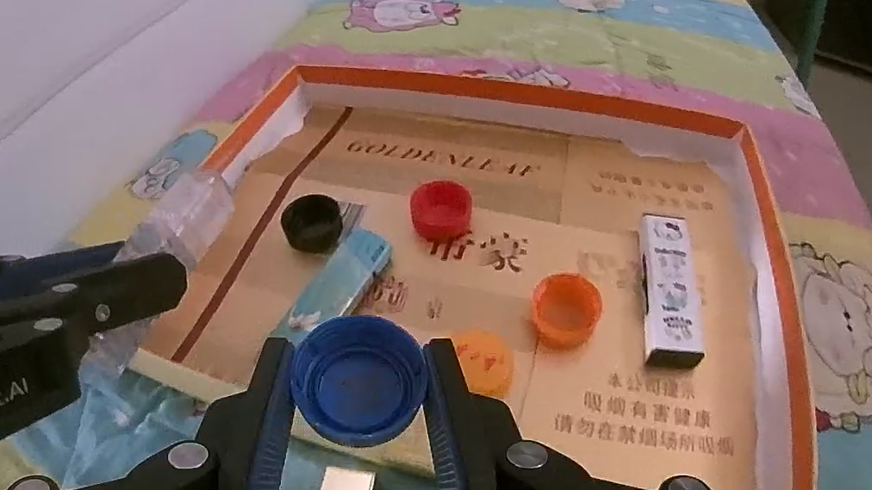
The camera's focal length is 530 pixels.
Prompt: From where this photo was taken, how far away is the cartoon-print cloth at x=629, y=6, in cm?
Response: Maybe 47.0 centimeters.

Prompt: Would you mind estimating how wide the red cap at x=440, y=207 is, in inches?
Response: Just about 1.2 inches.

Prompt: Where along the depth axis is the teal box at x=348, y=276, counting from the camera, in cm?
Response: 23.2 centimeters.

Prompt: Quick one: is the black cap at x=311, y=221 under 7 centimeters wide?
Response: Yes

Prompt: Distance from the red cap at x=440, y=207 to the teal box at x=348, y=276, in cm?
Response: roughly 6.2 centimeters

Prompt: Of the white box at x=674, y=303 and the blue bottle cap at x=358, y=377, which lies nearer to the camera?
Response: The blue bottle cap, by the look of it.

